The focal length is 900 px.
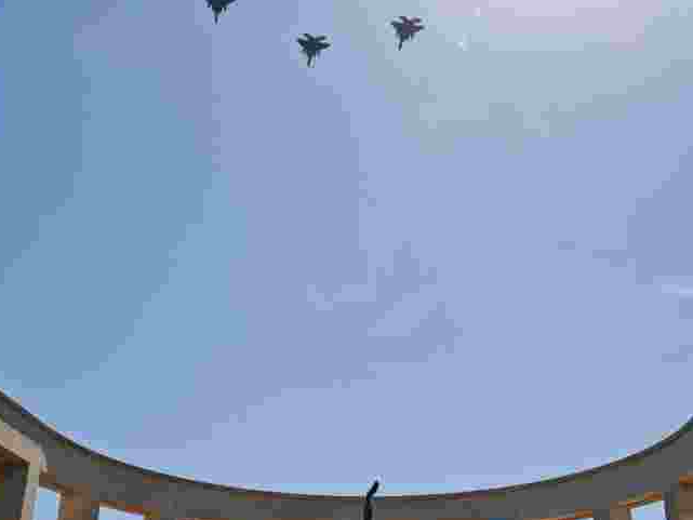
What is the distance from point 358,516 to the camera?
3218 centimetres

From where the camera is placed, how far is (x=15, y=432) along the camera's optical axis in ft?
86.1

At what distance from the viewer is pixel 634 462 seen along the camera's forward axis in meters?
28.9

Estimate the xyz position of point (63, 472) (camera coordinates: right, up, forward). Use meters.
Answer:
(-9.03, -6.79, 28.53)

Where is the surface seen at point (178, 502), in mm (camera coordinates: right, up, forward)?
(-5838, -8439, 31138)

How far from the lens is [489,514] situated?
104ft

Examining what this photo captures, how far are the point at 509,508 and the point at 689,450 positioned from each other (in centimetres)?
706

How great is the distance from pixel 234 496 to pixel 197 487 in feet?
4.57

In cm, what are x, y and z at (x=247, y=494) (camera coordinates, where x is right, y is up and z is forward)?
(-358, -845, 3218)

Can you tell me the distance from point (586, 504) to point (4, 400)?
18.7 metres

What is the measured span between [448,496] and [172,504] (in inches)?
386

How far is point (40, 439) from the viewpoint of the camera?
27.7m

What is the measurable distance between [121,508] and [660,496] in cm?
1770

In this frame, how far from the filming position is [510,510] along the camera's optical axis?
3129cm

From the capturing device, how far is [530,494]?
1223 inches

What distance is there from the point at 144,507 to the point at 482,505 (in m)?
11.8

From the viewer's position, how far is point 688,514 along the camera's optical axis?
27.1 meters

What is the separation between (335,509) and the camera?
32685mm

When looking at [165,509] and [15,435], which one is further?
[165,509]
